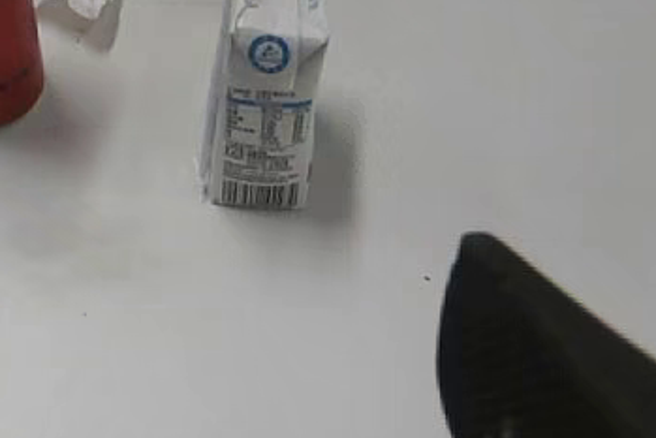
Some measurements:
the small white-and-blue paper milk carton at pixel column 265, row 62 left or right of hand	right
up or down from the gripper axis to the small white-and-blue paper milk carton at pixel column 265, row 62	down
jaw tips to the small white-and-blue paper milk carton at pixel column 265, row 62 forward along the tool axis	7.5 in
